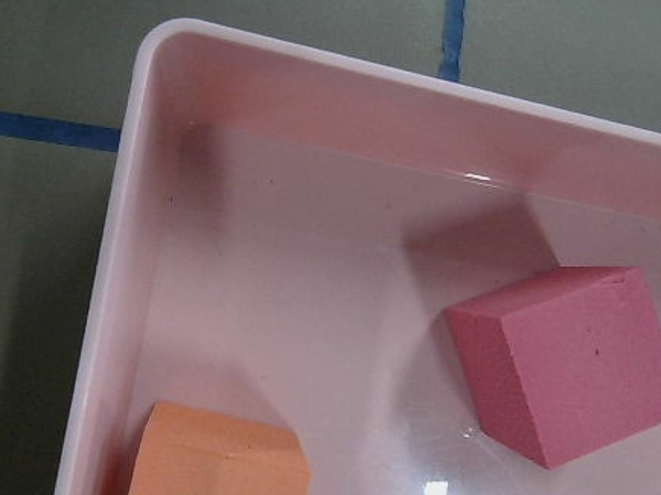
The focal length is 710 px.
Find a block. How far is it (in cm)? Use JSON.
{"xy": [559, 349], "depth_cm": 27.1}
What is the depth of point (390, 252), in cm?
32.2
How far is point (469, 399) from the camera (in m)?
0.327
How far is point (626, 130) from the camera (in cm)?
23.4
